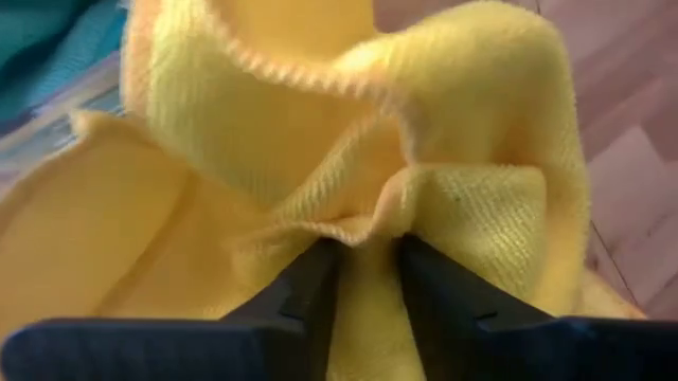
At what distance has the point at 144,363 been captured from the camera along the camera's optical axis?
36 millimetres

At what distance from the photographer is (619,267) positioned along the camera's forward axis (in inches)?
8.34

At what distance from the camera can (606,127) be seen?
20.9 centimetres

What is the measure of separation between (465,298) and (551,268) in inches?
2.26

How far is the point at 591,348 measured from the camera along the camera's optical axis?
0.118 ft

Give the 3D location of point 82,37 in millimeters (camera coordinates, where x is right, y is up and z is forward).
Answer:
(-103, 62, 135)

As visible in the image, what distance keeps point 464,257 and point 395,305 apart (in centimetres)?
2.5

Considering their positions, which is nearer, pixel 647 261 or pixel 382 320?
pixel 382 320

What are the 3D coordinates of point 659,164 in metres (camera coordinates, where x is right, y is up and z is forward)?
(0.200, 0.019, 0.213)

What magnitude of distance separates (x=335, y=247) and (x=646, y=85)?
0.781ft

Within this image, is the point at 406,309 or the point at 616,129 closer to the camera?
the point at 406,309

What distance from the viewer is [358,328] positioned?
0.10 meters

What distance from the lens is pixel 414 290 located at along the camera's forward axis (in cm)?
8.8

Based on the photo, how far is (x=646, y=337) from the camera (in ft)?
0.12

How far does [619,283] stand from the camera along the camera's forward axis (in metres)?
0.21

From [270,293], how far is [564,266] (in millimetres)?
92

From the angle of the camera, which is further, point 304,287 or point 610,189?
point 610,189
